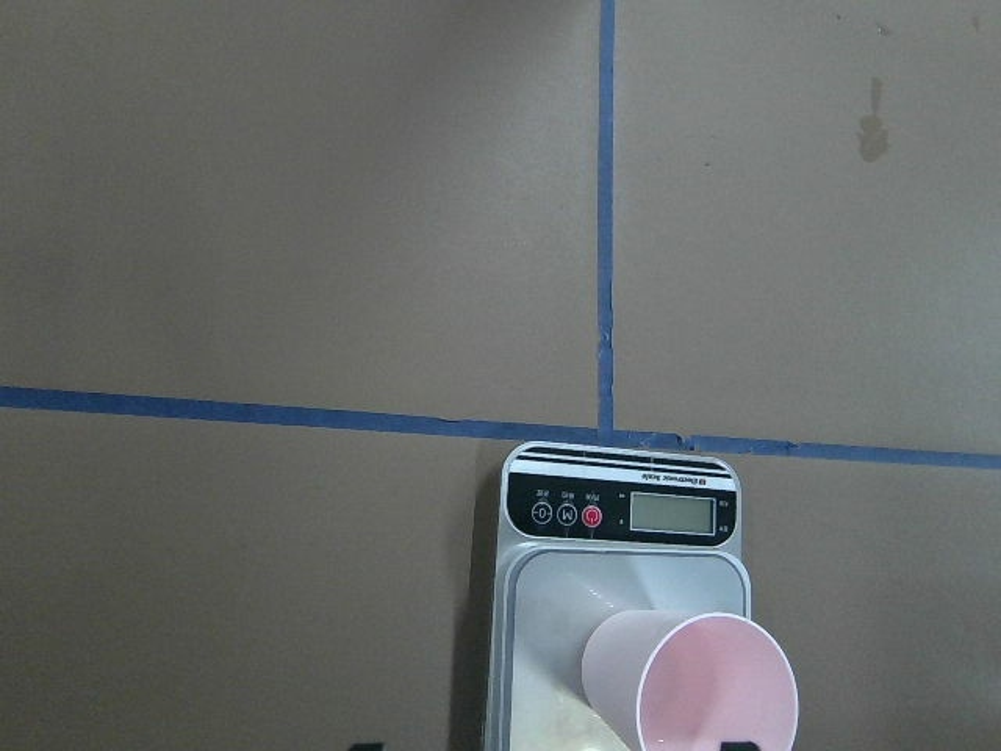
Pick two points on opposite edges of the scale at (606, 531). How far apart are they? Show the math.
Physical size: about 14.7 cm
Edges: (493, 595), (750, 611)
Size in the image = sqrt((750 - 493)^2 + (611 - 595)^2) = 257 px
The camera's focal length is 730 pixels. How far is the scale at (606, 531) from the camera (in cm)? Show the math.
Depth = focal length * physical size / size in the image = 730 * 14.7 / 257 = 41.8 cm
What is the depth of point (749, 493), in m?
0.457
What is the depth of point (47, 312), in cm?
36.2
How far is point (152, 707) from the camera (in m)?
0.349
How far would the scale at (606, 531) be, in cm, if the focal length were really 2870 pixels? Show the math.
Depth = focal length * physical size / size in the image = 2870 * 14.7 / 257 = 164.2 cm
